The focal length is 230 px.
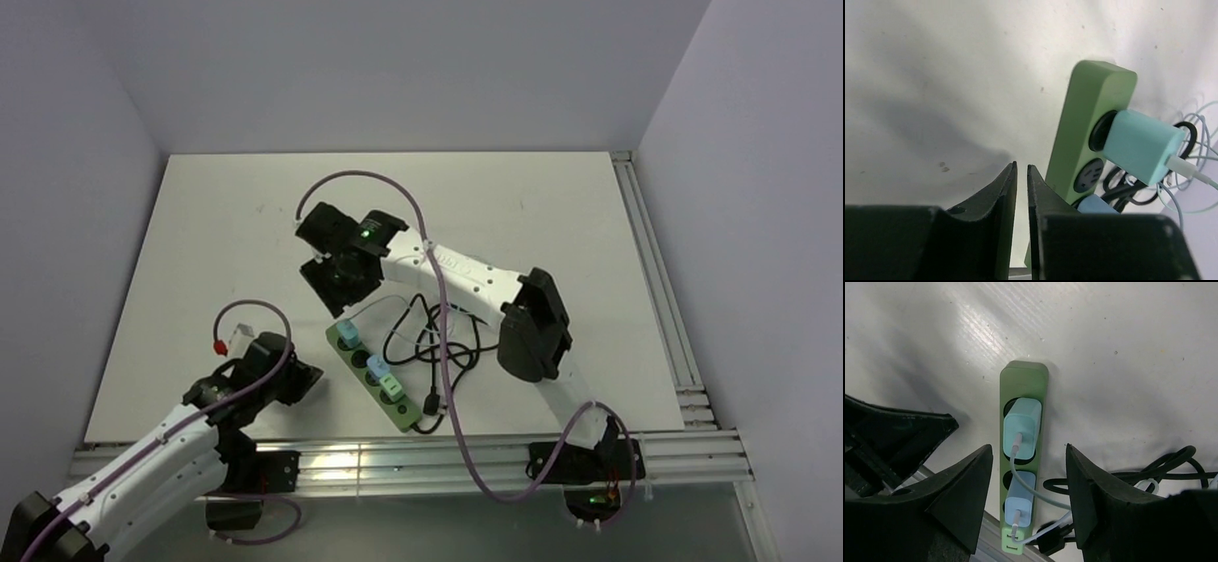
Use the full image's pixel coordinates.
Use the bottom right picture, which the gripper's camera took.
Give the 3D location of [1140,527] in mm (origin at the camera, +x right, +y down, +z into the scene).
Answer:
(22, 22, 48)

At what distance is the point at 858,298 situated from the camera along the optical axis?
0.235m

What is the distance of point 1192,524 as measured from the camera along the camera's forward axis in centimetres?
3.2

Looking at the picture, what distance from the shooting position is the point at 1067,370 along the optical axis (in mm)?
240

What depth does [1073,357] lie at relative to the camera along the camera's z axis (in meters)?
0.233

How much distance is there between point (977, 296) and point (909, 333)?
0.087 metres

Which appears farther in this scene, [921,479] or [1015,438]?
[921,479]

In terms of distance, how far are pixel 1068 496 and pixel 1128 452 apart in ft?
0.327

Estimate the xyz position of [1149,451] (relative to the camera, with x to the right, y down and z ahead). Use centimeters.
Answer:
(13.4, 3.6, 26.9)

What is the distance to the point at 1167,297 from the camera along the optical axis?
0.657 feet

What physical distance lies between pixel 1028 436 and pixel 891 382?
19.6 cm

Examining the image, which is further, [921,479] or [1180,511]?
[921,479]

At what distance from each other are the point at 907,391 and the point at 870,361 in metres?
0.051

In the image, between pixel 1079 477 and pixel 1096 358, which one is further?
pixel 1096 358

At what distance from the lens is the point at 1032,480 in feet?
0.855

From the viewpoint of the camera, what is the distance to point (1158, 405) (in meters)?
0.244

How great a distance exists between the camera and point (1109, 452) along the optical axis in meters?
0.277
